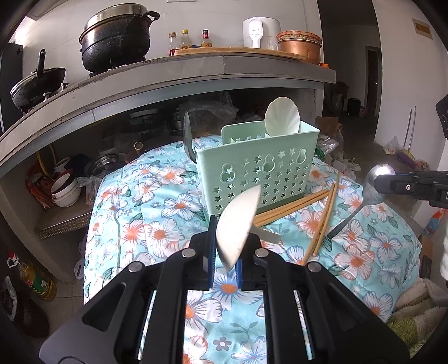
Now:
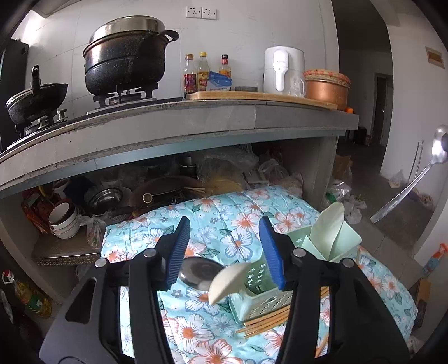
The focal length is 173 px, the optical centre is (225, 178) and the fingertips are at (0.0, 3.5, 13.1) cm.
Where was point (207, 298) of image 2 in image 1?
[182, 206]
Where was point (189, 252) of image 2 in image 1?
[170, 176]
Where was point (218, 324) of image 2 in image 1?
[191, 228]
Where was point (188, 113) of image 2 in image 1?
[167, 65]
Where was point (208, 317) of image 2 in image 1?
[181, 221]
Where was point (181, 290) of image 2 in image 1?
[159, 202]
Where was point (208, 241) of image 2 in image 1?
[188, 166]
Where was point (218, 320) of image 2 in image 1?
[191, 224]
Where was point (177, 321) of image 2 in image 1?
[152, 225]
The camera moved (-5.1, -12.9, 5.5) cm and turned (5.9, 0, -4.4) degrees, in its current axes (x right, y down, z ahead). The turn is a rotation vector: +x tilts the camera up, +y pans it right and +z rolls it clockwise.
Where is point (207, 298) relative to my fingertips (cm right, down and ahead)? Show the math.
Match in image 1: (182, 206)
Lens distortion: too large to triangulate
Depth: about 24.1 cm
Right of the camera: about -3.0 cm
Down from the camera: about 20.5 cm
Offset = (right, down, depth) - fingertips = (-3.0, 20.5, 24.1) - (0.0, 3.5, 13.1) = (-3.0, 17.0, 11.0) cm
Between the fingers? no
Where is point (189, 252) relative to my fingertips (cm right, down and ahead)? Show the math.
Match in image 1: (170, 176)
Lens distortion: too large to triangulate
Depth: about 32.6 cm
Right of the camera: about -7.4 cm
Down from the camera: about 15.4 cm
Offset = (right, down, depth) - fingertips = (-7.4, 15.4, 32.6) - (0.0, 3.5, 13.1) = (-7.4, 11.9, 19.5) cm
Between the fingers? no
